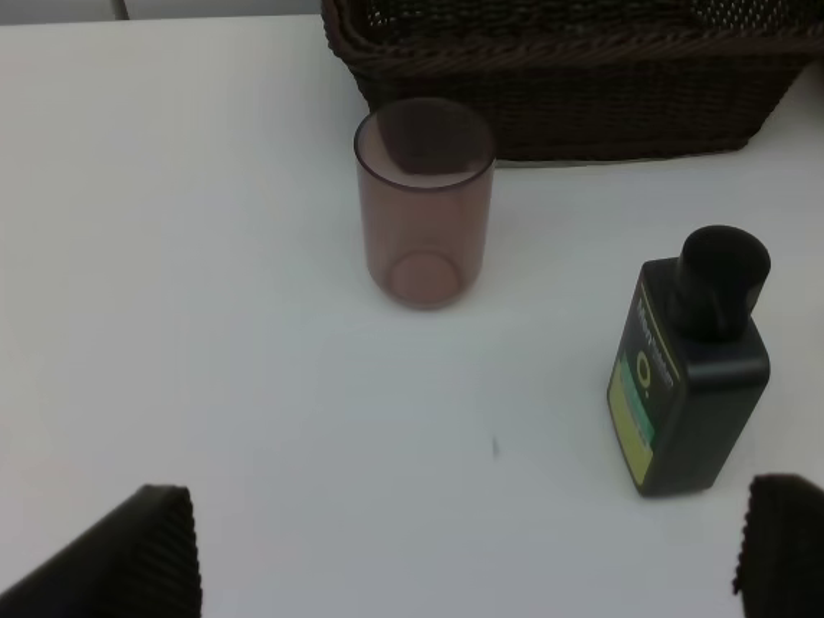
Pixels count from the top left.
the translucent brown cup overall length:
10.9 centimeters
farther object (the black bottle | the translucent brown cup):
the translucent brown cup
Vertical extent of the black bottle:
13.6 centimeters
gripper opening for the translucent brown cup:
6.2 centimeters
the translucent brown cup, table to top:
9.5 centimeters
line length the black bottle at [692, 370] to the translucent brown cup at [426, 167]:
17.6 centimeters
